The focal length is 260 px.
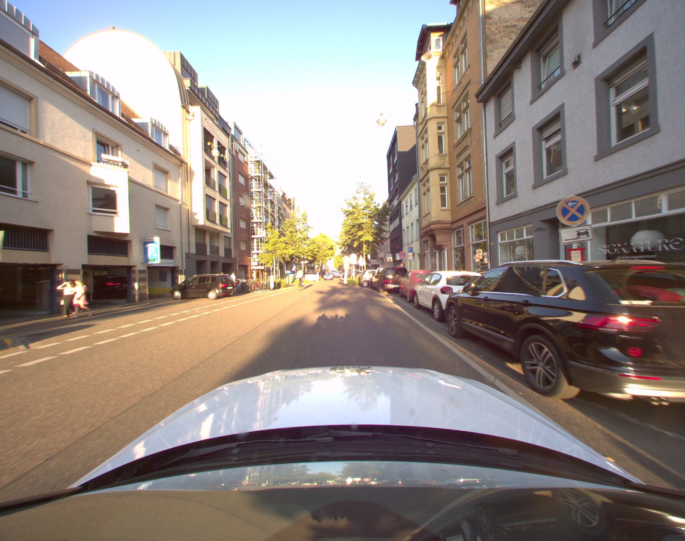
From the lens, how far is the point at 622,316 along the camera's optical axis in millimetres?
2471

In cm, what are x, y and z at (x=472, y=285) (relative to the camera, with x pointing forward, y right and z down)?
(502, 246, 32)

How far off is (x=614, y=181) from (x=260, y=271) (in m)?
37.0

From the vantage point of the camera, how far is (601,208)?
23.2 ft

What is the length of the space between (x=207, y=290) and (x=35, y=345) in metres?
9.74

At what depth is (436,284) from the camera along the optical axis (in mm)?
7843

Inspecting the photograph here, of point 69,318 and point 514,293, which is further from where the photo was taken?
point 69,318

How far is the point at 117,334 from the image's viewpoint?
755 cm

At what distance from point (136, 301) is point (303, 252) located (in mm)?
23145

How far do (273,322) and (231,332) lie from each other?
127 cm

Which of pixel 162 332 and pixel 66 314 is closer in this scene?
pixel 162 332

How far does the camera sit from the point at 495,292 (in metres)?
4.29

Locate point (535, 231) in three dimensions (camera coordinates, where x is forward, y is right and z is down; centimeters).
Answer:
(945, 693, -137)

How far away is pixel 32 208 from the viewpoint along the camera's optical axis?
10.7 m

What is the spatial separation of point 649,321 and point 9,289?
2776cm

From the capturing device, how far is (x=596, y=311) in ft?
8.19

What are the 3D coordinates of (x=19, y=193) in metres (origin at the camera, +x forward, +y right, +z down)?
(10.51, -13.42, -3.04)

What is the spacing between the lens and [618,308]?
2.49 meters

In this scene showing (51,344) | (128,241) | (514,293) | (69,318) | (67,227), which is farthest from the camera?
(128,241)

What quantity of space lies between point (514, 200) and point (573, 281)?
9.29 m

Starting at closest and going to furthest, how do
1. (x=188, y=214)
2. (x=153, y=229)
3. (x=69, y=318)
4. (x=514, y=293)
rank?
(x=514, y=293), (x=69, y=318), (x=153, y=229), (x=188, y=214)

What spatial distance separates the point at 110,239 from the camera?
14.4 meters

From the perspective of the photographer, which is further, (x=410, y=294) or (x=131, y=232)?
(x=131, y=232)
